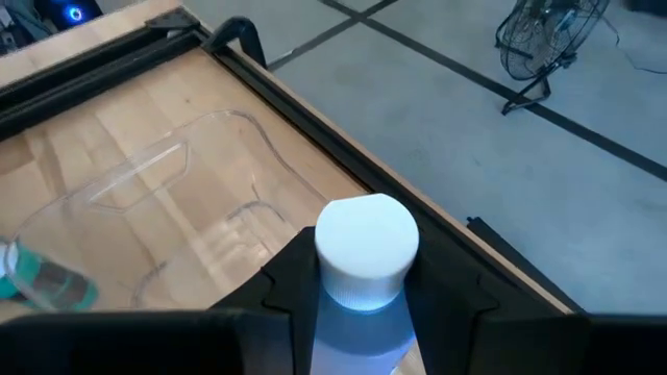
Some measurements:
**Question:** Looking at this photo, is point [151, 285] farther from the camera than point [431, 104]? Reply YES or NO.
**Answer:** NO

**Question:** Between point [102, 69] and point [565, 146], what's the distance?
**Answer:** Best guess: 1.60 m.

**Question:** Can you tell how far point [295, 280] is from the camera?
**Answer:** 0.07 m from the camera.

